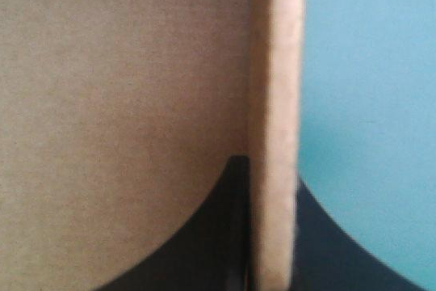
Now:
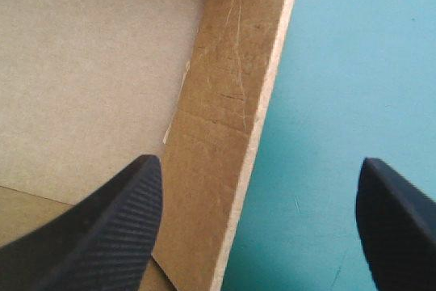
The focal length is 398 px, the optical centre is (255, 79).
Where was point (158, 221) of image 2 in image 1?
on the gripper
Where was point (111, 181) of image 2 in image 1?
on the gripper
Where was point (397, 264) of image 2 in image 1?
on the gripper
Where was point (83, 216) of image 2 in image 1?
on the gripper
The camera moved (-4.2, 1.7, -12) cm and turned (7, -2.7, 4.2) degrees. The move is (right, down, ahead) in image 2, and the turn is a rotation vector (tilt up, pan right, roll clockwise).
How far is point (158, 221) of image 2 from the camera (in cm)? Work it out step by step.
Same point in image 1: it moves with the camera, so can't triangulate
Depth by eye ≈ 11.9 cm
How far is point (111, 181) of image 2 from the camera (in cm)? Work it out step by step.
Same point in image 1: it moves with the camera, so can't triangulate
Depth by eye ≈ 10.0 cm
